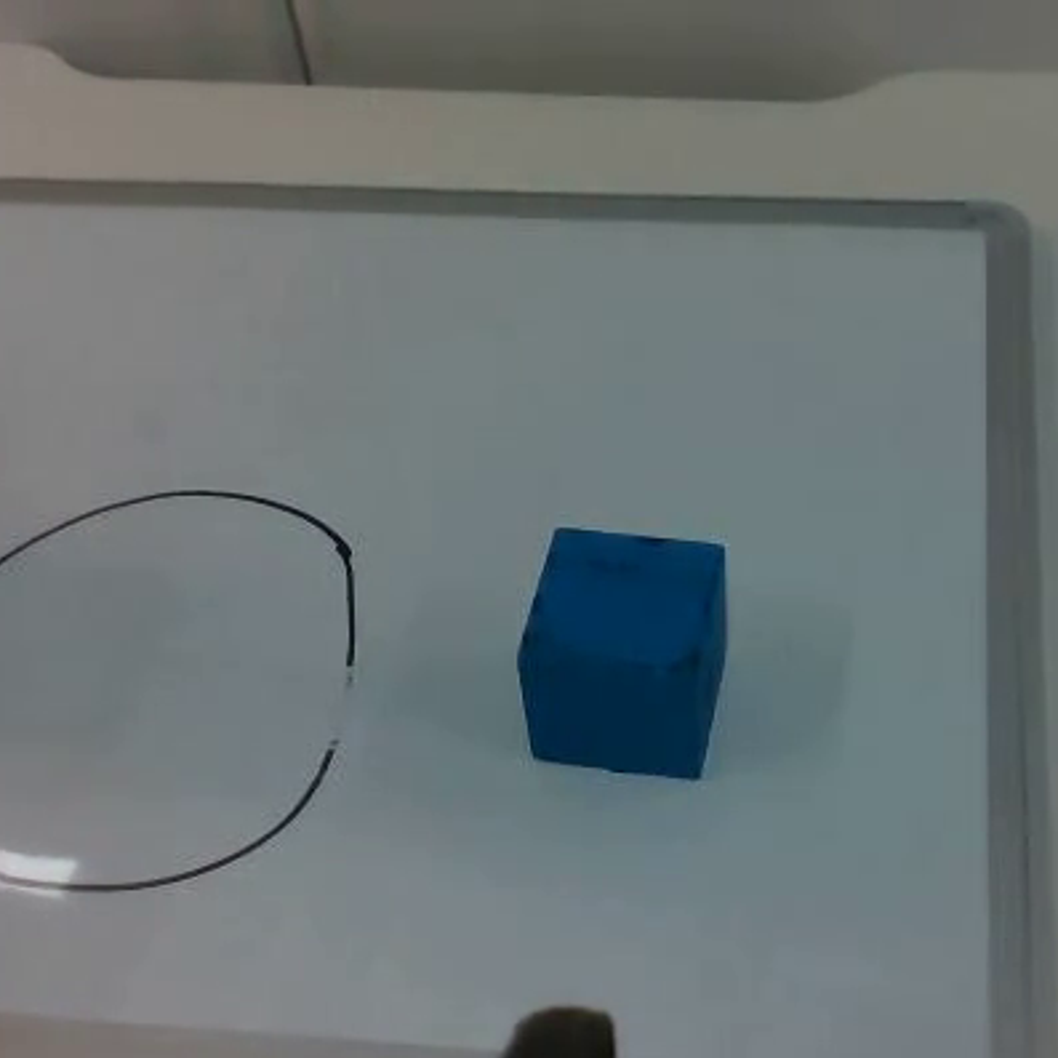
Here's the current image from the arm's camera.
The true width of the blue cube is two inches.
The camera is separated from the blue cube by seventeen inches.
